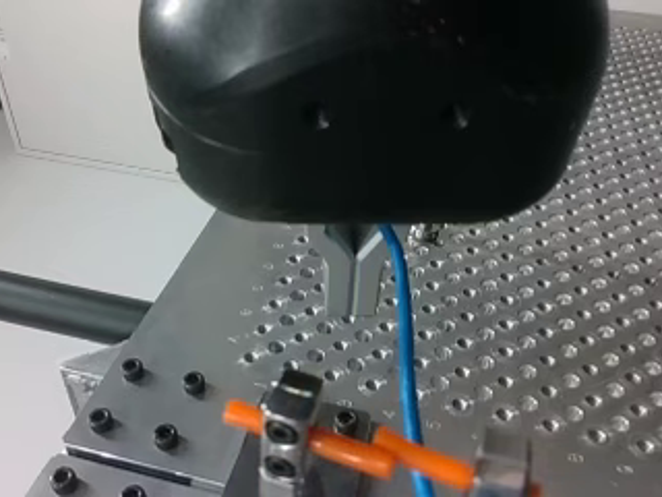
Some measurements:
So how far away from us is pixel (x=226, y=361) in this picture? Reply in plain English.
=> It's roughly 303 millimeters from the lens.
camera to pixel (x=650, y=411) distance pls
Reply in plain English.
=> Estimated at 296 millimeters.
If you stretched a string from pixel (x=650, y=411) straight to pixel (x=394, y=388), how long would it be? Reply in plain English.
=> I'd say 117 millimeters.
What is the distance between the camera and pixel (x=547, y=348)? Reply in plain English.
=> Looks like 324 millimeters.
